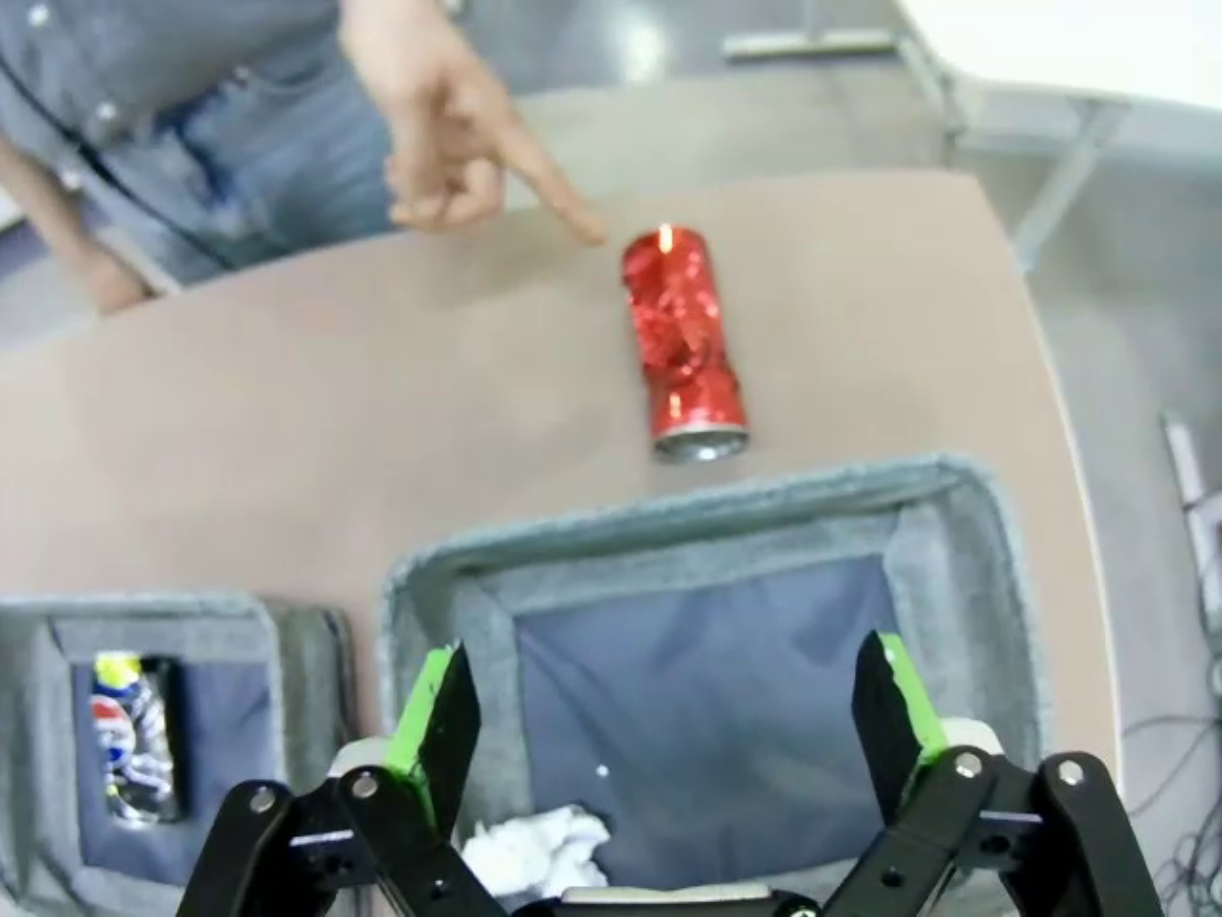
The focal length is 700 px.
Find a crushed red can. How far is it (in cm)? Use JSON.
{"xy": [682, 344], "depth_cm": 36.1}
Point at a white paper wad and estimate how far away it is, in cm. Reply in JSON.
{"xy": [537, 849], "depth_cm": 30.3}
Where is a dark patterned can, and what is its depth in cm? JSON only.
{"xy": [132, 734], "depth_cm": 32.6}
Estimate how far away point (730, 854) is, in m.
0.32
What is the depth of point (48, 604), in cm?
32.9
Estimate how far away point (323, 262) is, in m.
0.46
